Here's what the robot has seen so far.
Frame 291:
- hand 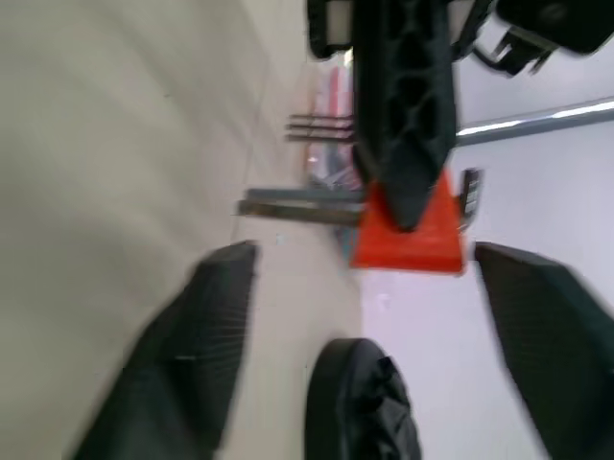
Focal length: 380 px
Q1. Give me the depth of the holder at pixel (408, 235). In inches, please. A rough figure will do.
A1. 4

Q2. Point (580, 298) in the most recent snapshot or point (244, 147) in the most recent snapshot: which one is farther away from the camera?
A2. point (244, 147) in the most recent snapshot

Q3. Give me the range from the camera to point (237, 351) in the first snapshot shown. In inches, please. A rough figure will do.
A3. 3

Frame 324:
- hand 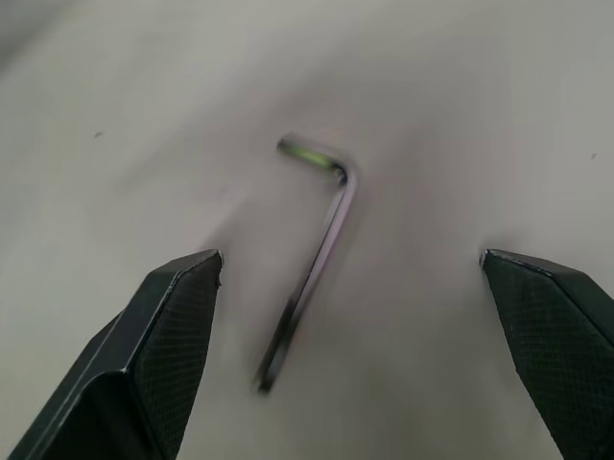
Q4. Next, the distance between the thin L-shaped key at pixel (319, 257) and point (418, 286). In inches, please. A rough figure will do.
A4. 1

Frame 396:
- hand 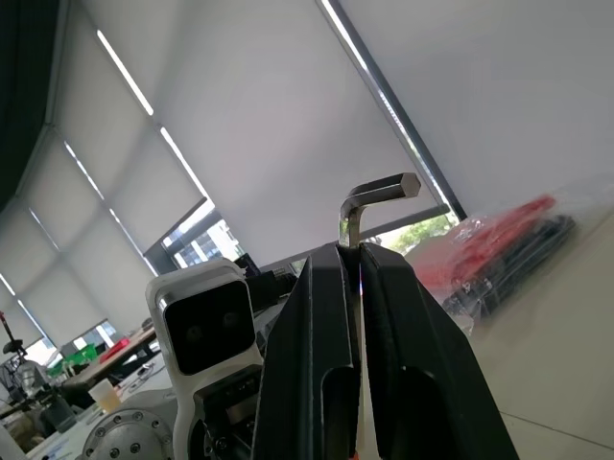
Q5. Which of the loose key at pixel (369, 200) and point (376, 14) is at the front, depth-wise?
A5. loose key at pixel (369, 200)

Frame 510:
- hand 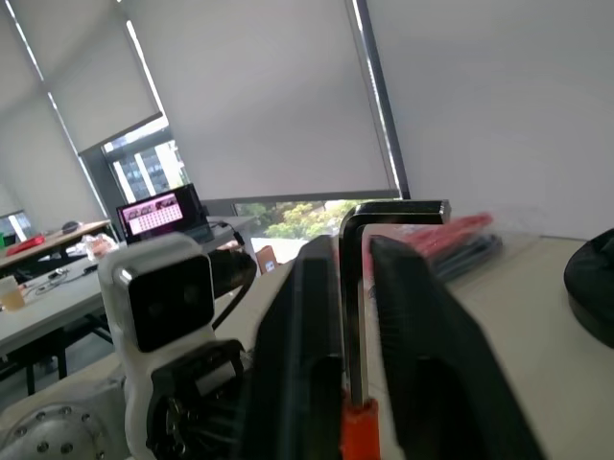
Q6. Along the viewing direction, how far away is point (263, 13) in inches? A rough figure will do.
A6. 40

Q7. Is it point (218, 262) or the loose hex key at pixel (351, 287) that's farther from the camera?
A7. point (218, 262)

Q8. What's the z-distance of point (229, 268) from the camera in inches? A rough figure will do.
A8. 8

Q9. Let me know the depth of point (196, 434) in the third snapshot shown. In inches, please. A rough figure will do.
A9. 7

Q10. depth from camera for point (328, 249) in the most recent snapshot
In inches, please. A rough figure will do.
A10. 4

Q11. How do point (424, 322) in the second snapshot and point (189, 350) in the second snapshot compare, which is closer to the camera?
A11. point (189, 350) in the second snapshot

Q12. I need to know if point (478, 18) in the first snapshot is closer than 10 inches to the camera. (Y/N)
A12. Y

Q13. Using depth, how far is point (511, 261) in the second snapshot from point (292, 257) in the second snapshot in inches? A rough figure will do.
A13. 2

